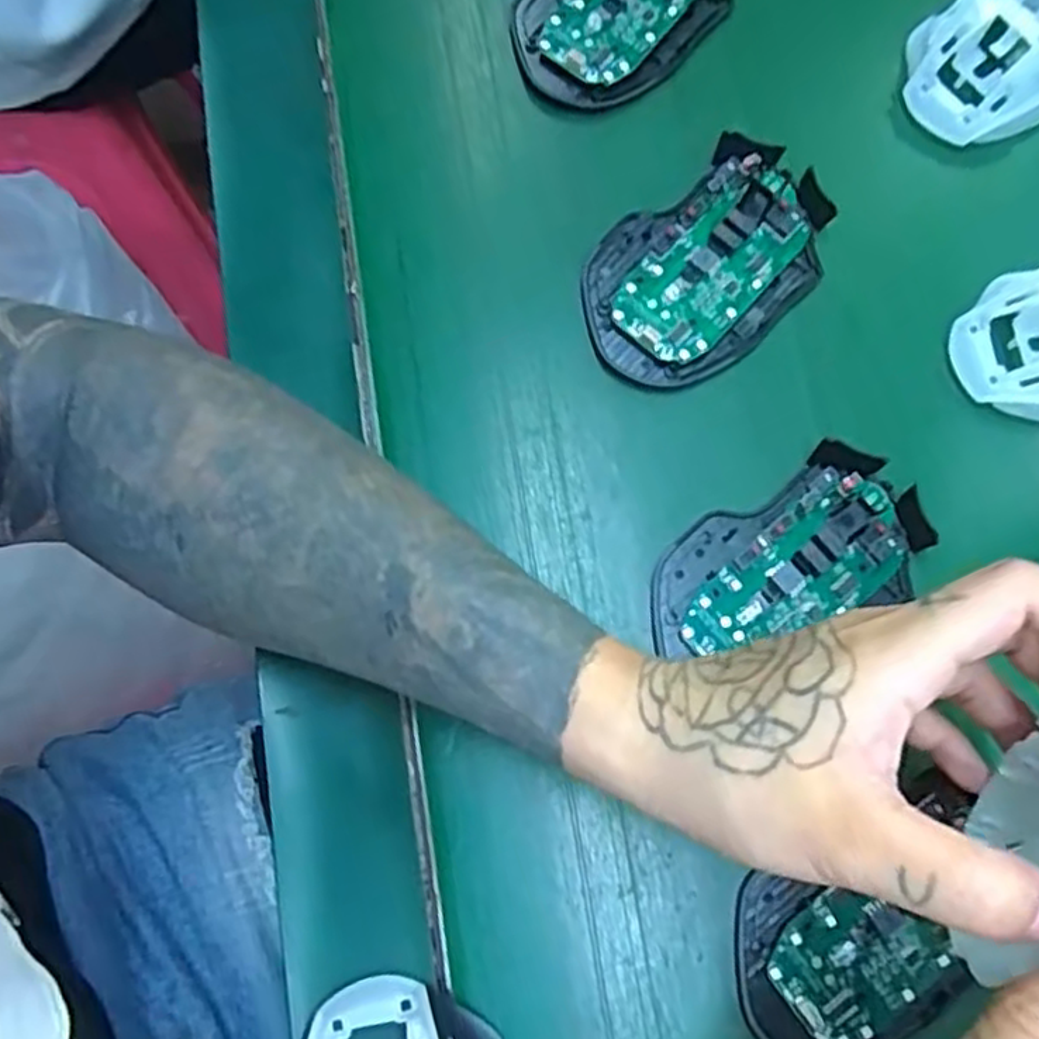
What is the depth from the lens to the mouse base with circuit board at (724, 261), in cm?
35.5
